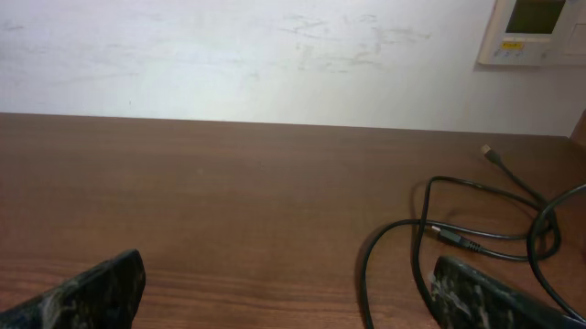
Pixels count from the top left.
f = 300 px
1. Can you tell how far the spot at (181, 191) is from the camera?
418 millimetres.
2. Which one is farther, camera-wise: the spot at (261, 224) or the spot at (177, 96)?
The spot at (177, 96).
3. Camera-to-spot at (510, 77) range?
574 millimetres.
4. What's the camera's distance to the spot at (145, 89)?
614 millimetres.
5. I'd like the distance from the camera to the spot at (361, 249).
332 millimetres.
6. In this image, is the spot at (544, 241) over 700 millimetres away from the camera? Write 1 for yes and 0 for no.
0
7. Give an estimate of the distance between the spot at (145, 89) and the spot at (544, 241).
704 millimetres.
